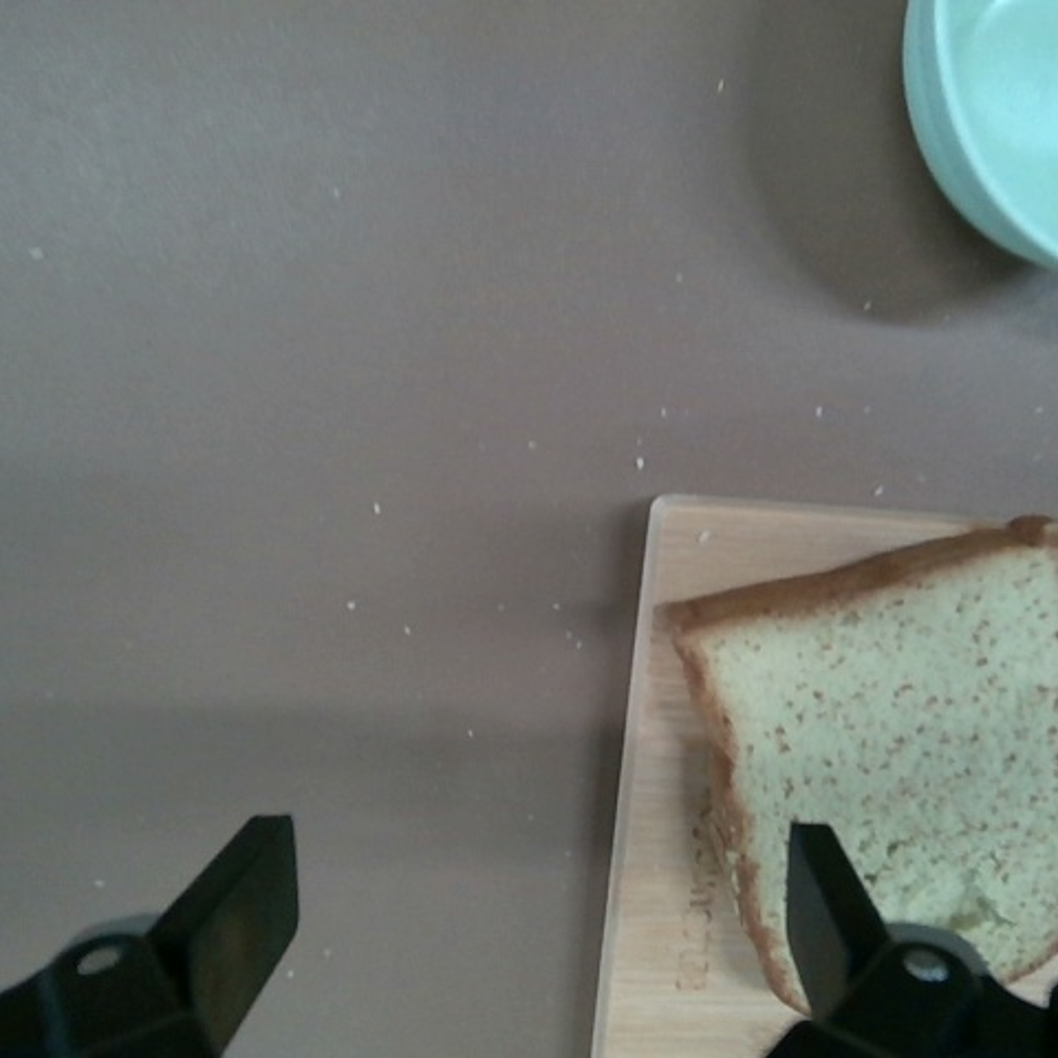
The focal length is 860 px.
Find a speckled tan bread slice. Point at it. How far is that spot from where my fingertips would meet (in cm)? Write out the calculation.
Where the fingertips would meet: at (548, 843), depth ≈ 16.4 cm
Speckled tan bread slice: at (887, 699), depth ≈ 23.9 cm
Forward = object depth - fingertip depth = 23.9 - 16.4 = 7.5 cm
Right of the fingertips ≈ 9.0 cm
Down from the fingertips ≈ -1.3 cm
Straight-line distance = √(forward² + right² + down²) = √(7.5² + 9.0² + (-1.3)²) = 11.8 cm
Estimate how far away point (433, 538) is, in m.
0.245
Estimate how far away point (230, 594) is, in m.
0.241
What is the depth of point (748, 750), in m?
0.236
